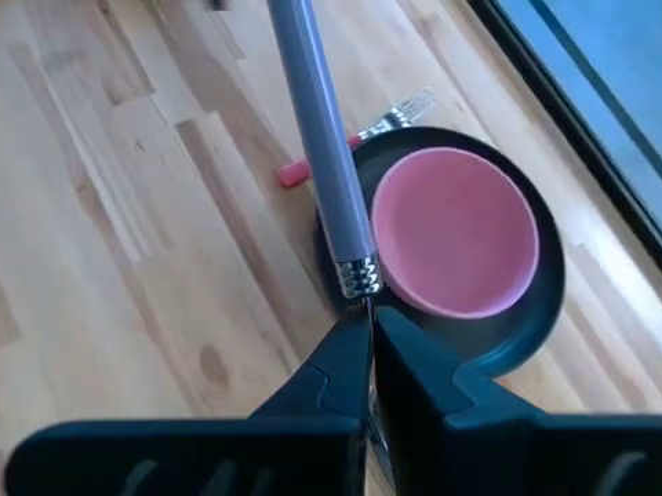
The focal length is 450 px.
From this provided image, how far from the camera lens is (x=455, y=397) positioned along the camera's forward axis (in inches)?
2.51

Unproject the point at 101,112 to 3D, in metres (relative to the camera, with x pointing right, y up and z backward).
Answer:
(-0.222, 0.131, -0.430)

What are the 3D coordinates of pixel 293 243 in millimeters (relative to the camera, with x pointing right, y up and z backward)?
(-36, 5, -426)

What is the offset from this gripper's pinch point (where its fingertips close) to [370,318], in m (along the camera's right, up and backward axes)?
(-0.002, 0.003, 0.012)

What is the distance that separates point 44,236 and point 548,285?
1.537 ft

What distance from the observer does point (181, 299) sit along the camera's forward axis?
0.388 metres

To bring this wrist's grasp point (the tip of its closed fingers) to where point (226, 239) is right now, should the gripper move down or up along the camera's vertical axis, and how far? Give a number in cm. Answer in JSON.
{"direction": "up", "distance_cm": 2.7}

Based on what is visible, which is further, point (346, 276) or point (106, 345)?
point (106, 345)

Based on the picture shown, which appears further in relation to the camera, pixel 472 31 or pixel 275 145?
pixel 472 31

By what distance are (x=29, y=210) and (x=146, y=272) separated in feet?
0.379

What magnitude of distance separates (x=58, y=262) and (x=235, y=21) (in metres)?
0.317

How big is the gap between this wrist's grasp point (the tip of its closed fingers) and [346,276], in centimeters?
1.4

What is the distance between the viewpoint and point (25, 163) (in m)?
0.399

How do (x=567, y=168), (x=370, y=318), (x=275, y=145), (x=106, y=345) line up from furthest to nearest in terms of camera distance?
(x=567, y=168)
(x=275, y=145)
(x=106, y=345)
(x=370, y=318)

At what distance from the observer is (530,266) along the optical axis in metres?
0.383

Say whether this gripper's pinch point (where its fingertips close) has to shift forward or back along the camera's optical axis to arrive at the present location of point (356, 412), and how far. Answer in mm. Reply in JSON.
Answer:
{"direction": "back", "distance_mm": 49}

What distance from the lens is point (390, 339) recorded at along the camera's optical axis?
86 mm

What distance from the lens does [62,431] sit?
35 mm

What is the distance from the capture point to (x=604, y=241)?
0.504 m

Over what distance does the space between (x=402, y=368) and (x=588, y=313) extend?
0.474 metres

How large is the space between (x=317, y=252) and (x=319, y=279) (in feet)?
0.085

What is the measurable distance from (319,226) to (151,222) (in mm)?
156

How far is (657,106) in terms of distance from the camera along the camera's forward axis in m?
1.870

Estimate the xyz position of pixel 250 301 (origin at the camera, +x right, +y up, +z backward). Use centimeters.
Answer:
(-7.2, -4.8, -40.0)

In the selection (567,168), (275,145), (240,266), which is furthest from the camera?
(567,168)

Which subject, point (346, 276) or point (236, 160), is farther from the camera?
point (236, 160)

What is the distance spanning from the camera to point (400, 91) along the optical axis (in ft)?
1.681
